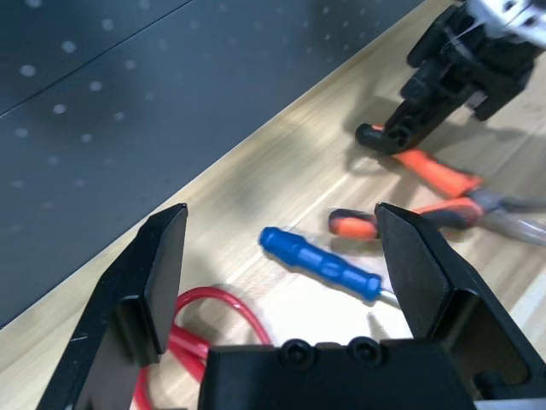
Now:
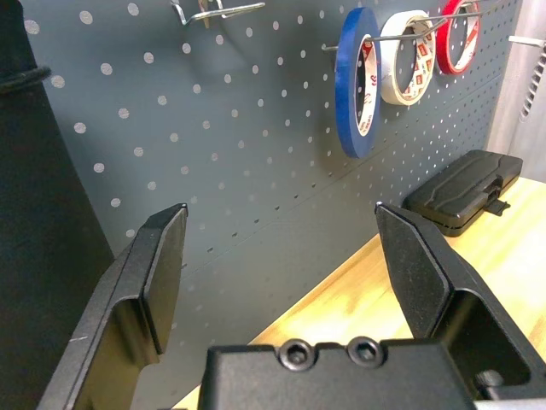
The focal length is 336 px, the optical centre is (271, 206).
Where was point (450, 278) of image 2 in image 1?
on the gripper
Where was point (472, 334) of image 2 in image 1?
on the gripper
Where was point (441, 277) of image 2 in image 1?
on the gripper
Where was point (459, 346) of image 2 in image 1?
on the gripper
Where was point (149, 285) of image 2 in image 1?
on the gripper
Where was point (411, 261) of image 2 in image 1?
on the gripper
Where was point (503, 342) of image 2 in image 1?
on the gripper
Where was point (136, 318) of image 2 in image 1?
on the gripper
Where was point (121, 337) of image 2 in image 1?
on the gripper
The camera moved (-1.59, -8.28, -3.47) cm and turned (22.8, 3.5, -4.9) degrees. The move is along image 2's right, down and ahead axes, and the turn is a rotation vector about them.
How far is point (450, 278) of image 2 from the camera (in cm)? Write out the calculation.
In image 1: it moves with the camera, so can't triangulate
Estimated depth ≈ 8.3 cm
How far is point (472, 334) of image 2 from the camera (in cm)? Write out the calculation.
In image 1: it moves with the camera, so can't triangulate
Estimated depth ≈ 8.1 cm
